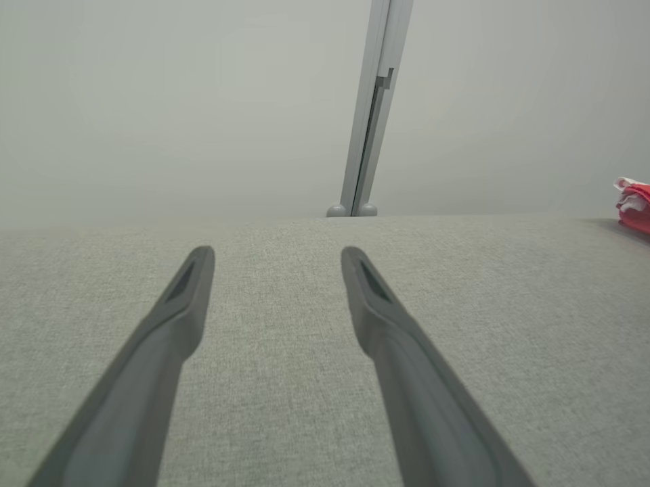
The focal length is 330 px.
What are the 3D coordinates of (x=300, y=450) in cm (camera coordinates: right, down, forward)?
(-1.2, 10.0, 16.1)

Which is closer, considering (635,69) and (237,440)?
(237,440)

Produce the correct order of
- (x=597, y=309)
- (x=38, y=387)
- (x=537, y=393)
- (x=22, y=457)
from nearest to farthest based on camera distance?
(x=22, y=457)
(x=38, y=387)
(x=537, y=393)
(x=597, y=309)

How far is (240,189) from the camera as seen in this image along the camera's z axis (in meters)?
0.641

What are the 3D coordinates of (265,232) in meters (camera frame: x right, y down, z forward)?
(-0.063, -0.013, 0.351)

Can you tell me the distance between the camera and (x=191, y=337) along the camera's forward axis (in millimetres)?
81

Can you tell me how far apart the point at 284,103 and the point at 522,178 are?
0.576m

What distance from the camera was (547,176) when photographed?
2.655 feet

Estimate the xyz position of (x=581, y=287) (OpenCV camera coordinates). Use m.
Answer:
(0.225, 0.039, 0.312)

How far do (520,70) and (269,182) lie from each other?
52.8 cm

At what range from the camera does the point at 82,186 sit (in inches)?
22.10

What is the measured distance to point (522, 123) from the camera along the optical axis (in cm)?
71.9

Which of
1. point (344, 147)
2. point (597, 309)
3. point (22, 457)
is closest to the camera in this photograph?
point (22, 457)

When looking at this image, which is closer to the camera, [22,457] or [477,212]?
[22,457]

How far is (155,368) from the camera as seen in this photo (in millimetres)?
66

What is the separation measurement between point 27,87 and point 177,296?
25.05 inches

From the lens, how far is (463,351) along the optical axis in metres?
0.228

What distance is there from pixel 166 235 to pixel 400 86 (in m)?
0.505

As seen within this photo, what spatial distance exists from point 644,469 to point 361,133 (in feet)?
1.905

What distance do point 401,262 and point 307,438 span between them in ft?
0.616

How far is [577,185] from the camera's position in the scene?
84.4 centimetres

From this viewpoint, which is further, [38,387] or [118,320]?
[118,320]

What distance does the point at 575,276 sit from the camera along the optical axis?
12.91 inches
